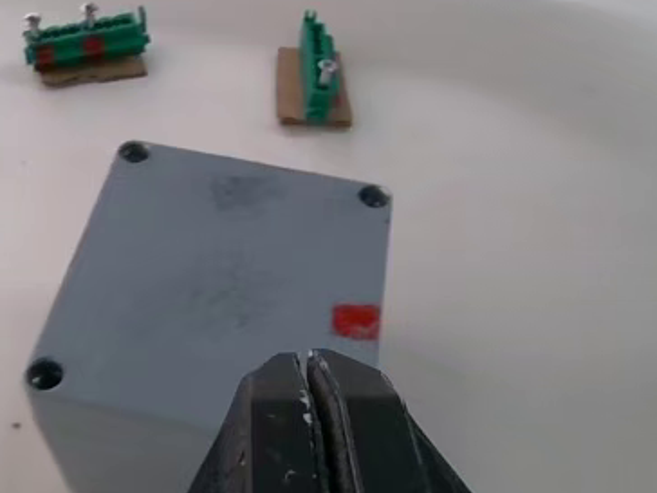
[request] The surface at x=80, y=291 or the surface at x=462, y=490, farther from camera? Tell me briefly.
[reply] I'd go with the surface at x=80, y=291.
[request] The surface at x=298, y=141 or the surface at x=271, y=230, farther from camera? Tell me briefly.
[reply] I'd go with the surface at x=298, y=141.
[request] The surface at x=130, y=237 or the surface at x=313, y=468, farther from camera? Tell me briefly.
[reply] I'd go with the surface at x=130, y=237.
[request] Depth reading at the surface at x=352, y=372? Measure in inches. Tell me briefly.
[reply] Looks like 3.2 inches.
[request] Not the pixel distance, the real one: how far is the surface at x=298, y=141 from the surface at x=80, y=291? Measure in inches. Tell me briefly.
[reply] Straight line: 5.6 inches.
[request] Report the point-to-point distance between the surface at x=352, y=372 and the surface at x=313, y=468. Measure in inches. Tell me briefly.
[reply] Approximately 0.6 inches.
